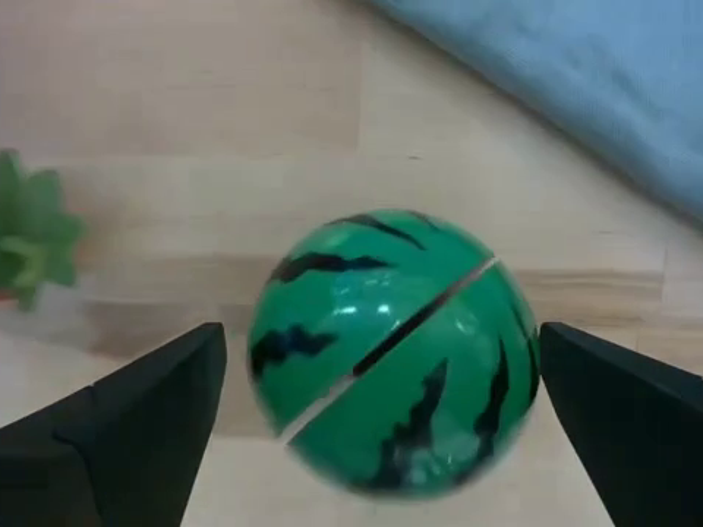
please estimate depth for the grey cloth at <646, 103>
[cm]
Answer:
It's 11.0 cm away.
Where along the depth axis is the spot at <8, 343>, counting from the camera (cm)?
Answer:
Roughly 15.4 cm.
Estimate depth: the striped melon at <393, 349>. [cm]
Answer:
Estimated at 8.4 cm.
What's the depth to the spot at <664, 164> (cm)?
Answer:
The depth is 11.3 cm.
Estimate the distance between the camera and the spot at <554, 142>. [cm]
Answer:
Close to 12.4 cm.
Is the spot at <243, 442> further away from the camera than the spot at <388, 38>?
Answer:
yep
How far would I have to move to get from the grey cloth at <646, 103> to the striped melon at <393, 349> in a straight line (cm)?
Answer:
8.5 cm or so.
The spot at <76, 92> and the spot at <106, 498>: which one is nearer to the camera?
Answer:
Should be the spot at <106, 498>.
